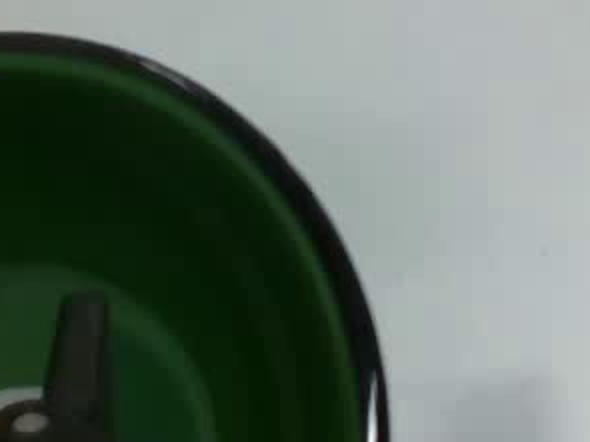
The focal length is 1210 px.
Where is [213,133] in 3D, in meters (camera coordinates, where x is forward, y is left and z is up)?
(0.239, 0.016, 0.018)

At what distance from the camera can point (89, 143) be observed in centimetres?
25.5

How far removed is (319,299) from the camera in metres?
0.231

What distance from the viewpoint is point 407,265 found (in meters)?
0.274

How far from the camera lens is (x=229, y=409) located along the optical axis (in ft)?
0.860

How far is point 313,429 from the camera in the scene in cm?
23.5

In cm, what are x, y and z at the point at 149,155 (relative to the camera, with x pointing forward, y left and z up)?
(25.1, 3.0, 1.4)

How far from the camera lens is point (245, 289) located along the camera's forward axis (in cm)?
25.2

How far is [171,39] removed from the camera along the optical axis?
30.2cm

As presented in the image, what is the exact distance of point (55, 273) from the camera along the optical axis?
0.913ft

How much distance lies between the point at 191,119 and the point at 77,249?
0.175ft

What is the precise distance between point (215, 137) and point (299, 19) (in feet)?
0.229

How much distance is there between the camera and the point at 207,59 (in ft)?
0.978

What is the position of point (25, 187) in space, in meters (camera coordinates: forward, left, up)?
(0.267, 0.060, 0.008)

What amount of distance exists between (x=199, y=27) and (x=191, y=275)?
0.071 m

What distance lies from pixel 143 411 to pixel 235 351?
28mm
